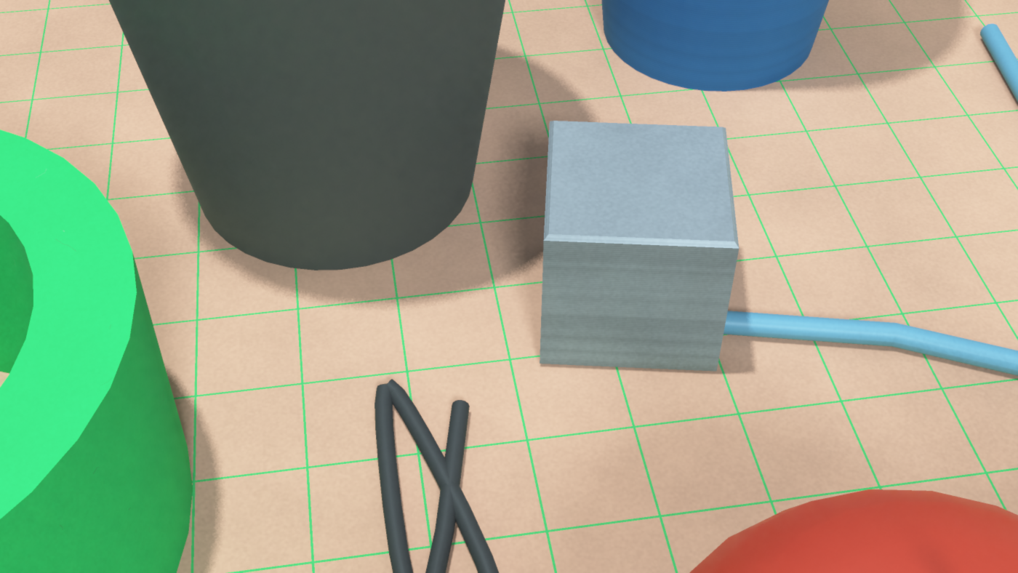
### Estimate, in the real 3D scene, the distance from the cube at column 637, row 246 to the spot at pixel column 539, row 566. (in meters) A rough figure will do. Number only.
0.06

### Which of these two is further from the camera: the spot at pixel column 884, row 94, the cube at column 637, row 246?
spot at pixel column 884, row 94

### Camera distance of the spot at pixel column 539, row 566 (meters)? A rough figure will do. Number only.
0.21

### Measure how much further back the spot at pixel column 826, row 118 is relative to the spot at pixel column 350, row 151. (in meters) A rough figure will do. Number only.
0.06

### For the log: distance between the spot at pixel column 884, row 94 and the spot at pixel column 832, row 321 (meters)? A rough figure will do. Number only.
0.08

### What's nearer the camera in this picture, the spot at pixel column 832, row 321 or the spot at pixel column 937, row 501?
spot at pixel column 937, row 501

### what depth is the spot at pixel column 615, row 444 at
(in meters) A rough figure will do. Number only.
0.23

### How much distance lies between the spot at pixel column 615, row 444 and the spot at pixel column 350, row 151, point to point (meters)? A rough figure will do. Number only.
0.07

